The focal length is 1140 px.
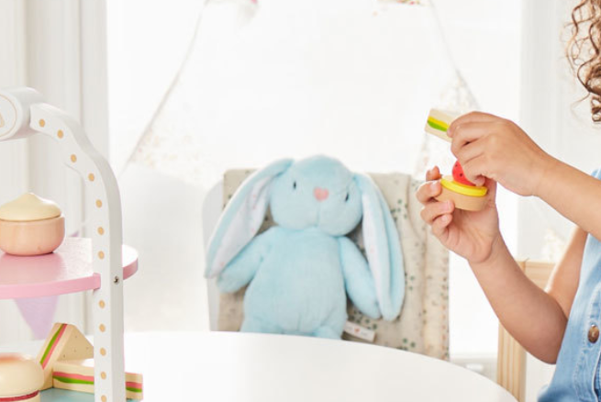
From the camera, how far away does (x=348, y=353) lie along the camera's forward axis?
1305 mm

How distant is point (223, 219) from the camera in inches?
71.0

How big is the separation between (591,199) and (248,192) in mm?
838

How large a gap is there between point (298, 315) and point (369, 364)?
542mm

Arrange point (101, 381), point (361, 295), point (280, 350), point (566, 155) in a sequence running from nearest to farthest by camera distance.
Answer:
point (101, 381) → point (280, 350) → point (361, 295) → point (566, 155)

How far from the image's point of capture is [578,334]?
122 cm

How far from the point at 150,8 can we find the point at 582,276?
1.11 m

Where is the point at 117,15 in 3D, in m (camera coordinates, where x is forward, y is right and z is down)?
(2.13, -0.34, -0.35)

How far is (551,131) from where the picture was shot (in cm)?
217

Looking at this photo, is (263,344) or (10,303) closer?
(263,344)

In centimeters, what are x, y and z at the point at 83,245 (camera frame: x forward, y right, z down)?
(101, -19, 4)

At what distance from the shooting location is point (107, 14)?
212 centimetres

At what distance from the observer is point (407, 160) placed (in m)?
2.24

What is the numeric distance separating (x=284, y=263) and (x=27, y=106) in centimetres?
93

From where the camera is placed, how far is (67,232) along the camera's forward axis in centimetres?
209

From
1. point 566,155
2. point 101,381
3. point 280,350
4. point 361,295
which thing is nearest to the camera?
point 101,381

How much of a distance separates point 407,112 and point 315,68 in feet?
0.66

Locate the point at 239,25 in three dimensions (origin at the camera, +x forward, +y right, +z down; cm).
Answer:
(214, -12, -33)

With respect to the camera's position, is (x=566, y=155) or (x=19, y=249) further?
(x=566, y=155)

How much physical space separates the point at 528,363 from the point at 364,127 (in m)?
0.56

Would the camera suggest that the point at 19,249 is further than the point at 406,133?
No

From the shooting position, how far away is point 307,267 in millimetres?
1792

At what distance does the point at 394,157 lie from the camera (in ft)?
7.35
